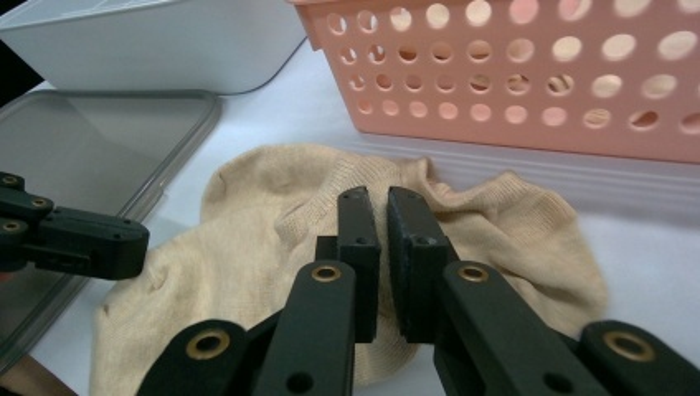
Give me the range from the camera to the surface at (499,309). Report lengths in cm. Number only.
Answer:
6.0
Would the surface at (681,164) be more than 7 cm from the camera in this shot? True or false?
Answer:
true
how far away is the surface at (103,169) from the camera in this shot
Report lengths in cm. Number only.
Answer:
26.5
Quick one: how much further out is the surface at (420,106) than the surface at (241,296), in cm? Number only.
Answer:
2.7
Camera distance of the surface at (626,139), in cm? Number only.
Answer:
14.5
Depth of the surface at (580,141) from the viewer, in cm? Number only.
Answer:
15.5
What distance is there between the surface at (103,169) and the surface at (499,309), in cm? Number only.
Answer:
29.5
